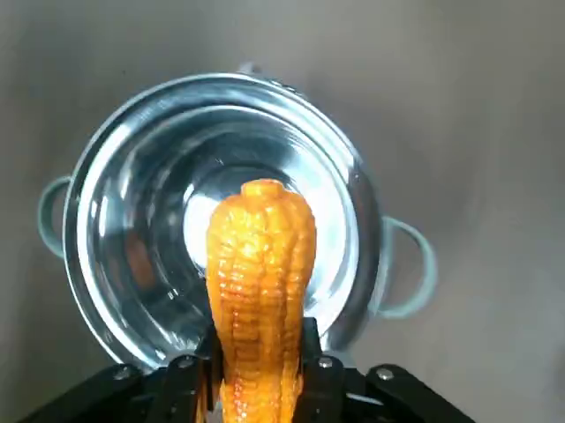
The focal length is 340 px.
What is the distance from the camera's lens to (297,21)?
0.361 m

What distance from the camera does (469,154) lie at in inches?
13.49

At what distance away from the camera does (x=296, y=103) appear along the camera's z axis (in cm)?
21.6

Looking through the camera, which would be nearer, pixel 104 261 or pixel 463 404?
pixel 104 261

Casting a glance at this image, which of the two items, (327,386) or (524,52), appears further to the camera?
(524,52)

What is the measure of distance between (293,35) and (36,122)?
32.4cm

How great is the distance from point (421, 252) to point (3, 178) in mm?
504

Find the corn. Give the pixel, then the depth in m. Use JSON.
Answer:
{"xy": [260, 256], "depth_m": 0.112}

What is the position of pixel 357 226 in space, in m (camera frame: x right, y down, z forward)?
(0.048, 0.009, 0.224)

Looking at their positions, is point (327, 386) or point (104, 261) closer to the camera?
point (327, 386)

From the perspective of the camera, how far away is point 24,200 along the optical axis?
42.0cm

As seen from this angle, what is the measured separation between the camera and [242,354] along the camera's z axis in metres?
0.123

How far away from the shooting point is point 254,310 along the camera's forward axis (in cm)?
11.6

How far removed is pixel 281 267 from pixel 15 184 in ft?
1.494

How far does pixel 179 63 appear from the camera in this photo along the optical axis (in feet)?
1.255

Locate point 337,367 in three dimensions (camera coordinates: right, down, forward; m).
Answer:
(0.017, 0.048, 0.106)

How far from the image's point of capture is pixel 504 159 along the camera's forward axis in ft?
1.108

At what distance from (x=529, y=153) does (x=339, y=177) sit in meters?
0.239
